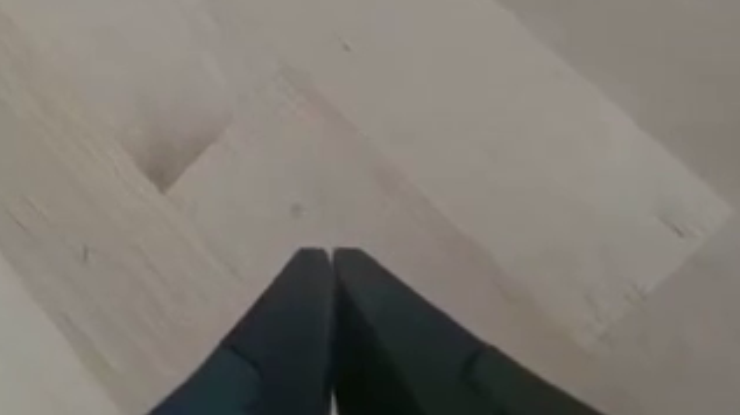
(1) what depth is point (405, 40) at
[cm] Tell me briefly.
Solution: It's roughly 19.2 centimetres from the lens.
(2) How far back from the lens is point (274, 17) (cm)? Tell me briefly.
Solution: 19.7 centimetres from the camera.
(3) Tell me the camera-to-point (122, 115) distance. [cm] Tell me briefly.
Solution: I'd say 20.0 centimetres.
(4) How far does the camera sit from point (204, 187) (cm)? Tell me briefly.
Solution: Around 19.5 centimetres.
